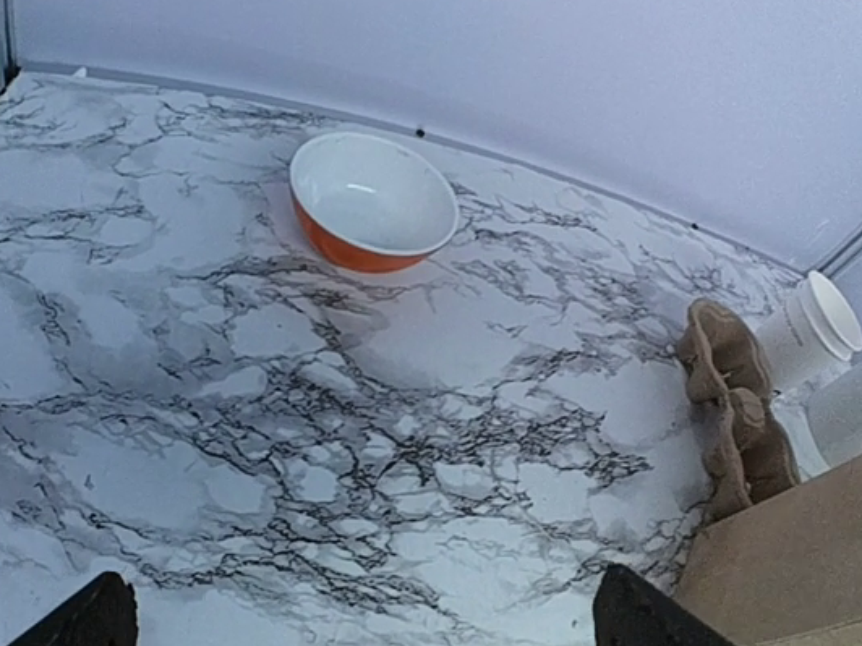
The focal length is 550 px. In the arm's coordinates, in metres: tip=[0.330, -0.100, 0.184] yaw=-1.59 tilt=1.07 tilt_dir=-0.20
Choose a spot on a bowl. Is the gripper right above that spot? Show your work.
Bowl: at (375, 208)
Spot straight below the gripper: (252, 637)
Offset right in the picture ~ 0.061 m
Offset up in the picture ~ 0.283 m
Picture right, in the arm's axes = (cos(yaw), sin(yaw)) = (cos(-1.59), sin(-1.59)) = (-0.019, -1.000)
Picture up, in the arm's axes = (-sin(yaw), cos(yaw)) = (1.000, -0.019)
Move = offset right * picture right + offset up * picture up = 0.061 * (-0.019, -1.000) + 0.283 * (1.000, -0.019) = (0.282, -0.066) m
Goal = tip + move = (0.330, -0.100) + (0.282, -0.066) = (0.612, -0.166) m
Length of the move = sqrt(0.282**2 + (-0.066)**2) = 0.290 m
Lined up (within 0.02 m)? 0.290 >= 0.02, so no
